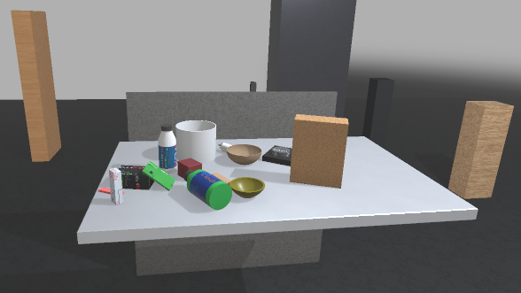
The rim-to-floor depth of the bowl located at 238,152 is 0.03 metres.
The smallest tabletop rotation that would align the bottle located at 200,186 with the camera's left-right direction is 49°.
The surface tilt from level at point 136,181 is 90°.
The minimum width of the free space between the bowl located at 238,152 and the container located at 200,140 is 0.04 metres.
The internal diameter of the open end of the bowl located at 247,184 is 0.08 metres.
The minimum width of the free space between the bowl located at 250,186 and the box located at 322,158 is 0.10 metres.
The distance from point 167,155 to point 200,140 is 0.11 metres.
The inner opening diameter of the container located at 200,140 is 0.11 metres.
